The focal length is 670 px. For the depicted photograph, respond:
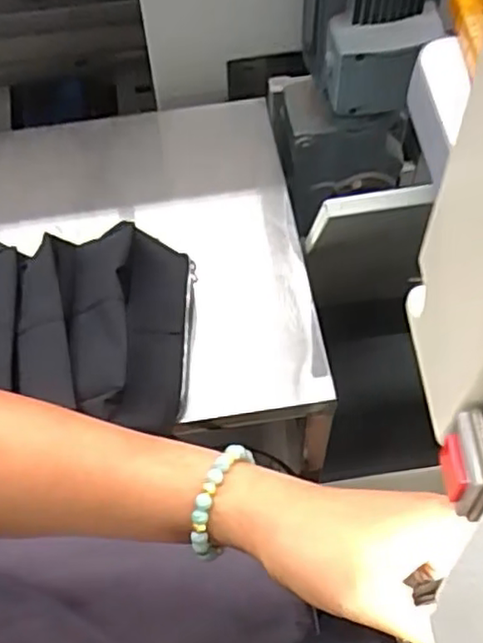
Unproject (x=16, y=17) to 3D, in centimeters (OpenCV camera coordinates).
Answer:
(-42.9, -55.3, 143.7)

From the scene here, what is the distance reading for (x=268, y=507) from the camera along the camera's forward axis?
28.0 centimetres

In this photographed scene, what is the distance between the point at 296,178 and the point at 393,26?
23.5 cm

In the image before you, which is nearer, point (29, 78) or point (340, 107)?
point (340, 107)

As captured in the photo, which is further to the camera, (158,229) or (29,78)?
(29,78)

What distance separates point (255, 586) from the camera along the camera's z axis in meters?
0.443

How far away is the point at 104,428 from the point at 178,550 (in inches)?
6.66

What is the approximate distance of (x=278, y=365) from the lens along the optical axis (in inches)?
29.10

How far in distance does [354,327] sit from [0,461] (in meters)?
1.074

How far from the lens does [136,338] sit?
73.3 centimetres

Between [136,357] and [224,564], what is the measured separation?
1.096 feet

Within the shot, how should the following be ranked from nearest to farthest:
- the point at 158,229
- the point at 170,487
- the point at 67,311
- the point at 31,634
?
the point at 170,487, the point at 31,634, the point at 67,311, the point at 158,229

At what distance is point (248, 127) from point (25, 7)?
2.313 ft

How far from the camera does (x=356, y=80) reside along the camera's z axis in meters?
0.809

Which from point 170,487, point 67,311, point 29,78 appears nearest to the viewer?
point 170,487

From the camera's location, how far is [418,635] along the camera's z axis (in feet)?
0.755

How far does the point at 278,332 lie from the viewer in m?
0.786

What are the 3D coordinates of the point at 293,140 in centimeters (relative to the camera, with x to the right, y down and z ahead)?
(6.6, -21.7, 92.4)

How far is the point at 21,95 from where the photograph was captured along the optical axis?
1430 millimetres

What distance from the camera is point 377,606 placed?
0.762ft

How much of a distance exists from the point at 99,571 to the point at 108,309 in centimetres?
30.3

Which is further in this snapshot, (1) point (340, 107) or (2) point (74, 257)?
(1) point (340, 107)

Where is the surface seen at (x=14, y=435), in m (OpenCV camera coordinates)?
(-0.114, 0.059, 0.331)
